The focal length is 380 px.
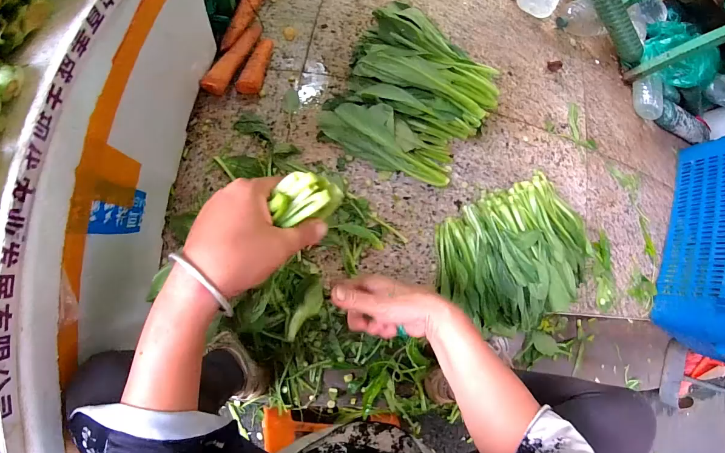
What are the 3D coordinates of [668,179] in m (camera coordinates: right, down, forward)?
(0.822, -0.177, 0.768)

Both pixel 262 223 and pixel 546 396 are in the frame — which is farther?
pixel 546 396

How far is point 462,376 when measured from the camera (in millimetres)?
356

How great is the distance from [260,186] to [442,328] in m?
0.237

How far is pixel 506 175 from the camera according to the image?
661mm

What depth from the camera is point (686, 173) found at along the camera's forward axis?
720 millimetres

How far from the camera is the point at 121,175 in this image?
1.163 feet

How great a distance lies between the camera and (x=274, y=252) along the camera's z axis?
251 millimetres

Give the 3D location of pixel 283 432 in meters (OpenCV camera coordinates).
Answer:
(-0.164, 0.386, 0.631)

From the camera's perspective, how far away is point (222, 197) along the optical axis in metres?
0.247

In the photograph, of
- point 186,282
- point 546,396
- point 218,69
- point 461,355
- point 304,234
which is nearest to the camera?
point 186,282

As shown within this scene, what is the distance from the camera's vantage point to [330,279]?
0.584 metres

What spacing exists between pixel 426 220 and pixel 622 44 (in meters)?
0.695

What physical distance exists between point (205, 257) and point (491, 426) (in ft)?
1.017

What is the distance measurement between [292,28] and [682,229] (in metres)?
0.986

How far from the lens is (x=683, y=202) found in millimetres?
704

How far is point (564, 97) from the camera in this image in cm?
71.4

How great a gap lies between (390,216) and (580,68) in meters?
0.612

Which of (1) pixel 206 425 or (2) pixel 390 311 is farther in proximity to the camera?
(2) pixel 390 311

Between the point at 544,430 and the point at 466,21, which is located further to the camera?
the point at 466,21

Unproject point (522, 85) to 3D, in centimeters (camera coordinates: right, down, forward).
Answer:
(31.8, -30.8, 69.2)

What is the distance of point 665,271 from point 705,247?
0.139 m

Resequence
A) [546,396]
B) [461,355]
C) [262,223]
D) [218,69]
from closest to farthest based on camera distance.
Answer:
1. [262,223]
2. [461,355]
3. [546,396]
4. [218,69]
